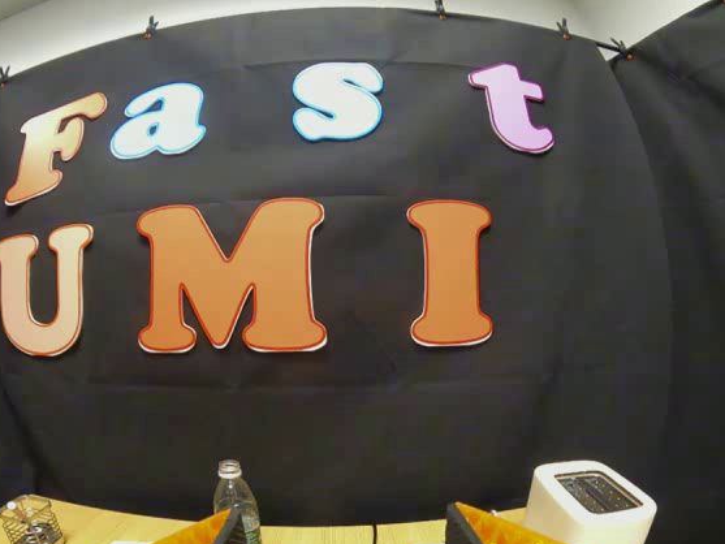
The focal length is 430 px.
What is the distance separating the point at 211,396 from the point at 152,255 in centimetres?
32.8

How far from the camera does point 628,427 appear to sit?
2.375ft

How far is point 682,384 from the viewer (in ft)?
2.235

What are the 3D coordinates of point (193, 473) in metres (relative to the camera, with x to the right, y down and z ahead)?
(-0.334, 0.441, 0.682)

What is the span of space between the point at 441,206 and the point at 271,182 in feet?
1.086

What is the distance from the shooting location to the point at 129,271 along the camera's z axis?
72.9cm

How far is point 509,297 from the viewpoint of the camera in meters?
0.769

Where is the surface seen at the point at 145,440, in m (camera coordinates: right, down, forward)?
(-0.433, 0.367, 0.681)

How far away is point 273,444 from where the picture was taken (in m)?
0.706

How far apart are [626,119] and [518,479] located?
40.42 inches

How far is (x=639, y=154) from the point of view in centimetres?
84.1

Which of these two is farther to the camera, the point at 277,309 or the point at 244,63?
the point at 244,63

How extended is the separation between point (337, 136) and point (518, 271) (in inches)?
18.48

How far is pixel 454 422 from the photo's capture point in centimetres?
72.8

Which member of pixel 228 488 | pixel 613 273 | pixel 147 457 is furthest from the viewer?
pixel 613 273

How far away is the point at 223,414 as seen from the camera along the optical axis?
0.707 m

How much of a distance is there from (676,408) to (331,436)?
2.505 feet

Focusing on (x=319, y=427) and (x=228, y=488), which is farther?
(x=319, y=427)

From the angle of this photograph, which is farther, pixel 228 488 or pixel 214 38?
pixel 214 38

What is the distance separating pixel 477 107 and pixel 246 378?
0.802 m

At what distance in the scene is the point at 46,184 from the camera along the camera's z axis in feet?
2.439

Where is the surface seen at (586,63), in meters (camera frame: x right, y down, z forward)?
(0.621, -0.688, 0.894)

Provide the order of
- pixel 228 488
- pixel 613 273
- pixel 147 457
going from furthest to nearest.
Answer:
pixel 613 273 > pixel 147 457 > pixel 228 488
